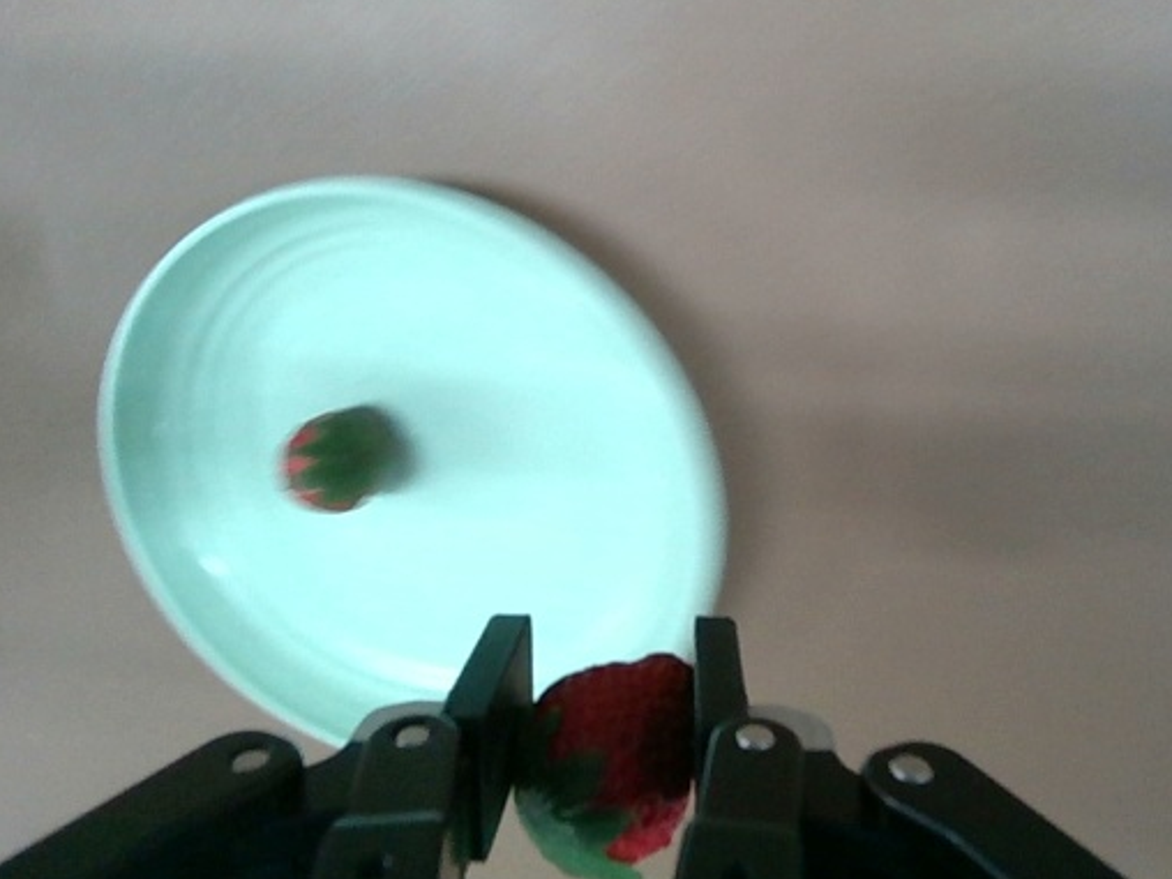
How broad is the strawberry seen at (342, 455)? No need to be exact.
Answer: The strawberry seen at (342, 455): about 4 centimetres.
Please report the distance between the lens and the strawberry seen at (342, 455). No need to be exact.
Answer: About 27 centimetres from the camera.
